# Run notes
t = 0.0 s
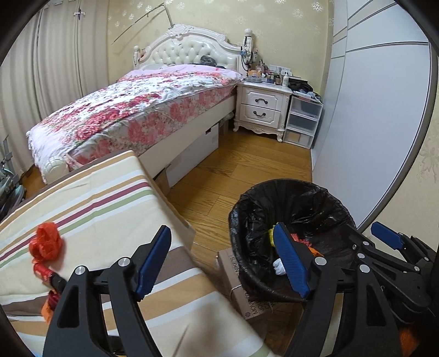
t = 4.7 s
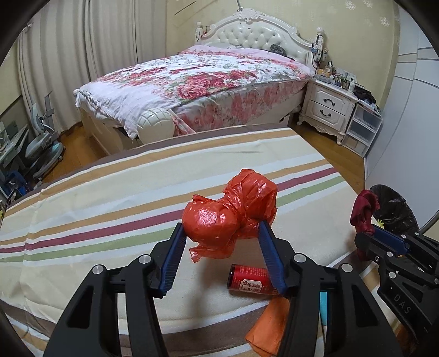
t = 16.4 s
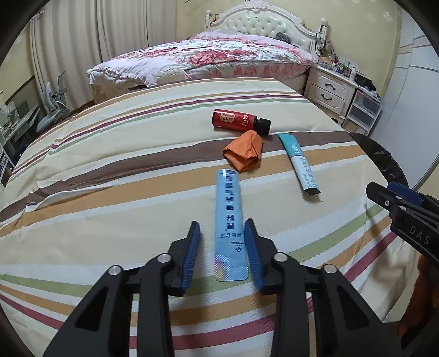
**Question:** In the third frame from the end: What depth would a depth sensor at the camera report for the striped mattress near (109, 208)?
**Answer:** That's 203 millimeters.

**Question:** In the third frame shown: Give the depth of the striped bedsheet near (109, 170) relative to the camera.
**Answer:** The depth is 163 millimeters.

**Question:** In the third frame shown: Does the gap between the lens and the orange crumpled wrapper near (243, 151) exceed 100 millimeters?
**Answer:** Yes

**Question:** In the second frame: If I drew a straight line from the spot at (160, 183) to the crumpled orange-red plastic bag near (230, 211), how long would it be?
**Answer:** Close to 131 millimeters.

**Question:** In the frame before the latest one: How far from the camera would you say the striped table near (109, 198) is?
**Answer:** Close to 191 millimeters.

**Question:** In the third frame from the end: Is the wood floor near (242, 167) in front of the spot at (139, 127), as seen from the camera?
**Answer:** No

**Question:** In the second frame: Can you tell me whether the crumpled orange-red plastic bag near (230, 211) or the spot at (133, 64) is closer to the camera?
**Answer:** Closer: the crumpled orange-red plastic bag near (230, 211)

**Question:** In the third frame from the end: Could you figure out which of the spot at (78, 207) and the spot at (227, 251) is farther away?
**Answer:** Farther: the spot at (227, 251)

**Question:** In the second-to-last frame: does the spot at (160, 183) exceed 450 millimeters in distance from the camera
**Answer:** No

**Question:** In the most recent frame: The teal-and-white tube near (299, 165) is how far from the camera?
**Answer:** 158 millimeters from the camera.

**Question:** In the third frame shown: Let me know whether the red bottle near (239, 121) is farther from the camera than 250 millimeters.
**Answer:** No

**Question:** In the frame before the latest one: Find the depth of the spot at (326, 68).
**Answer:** Around 1252 millimeters.

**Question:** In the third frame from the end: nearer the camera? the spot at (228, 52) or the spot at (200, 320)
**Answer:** The closer one is the spot at (200, 320).

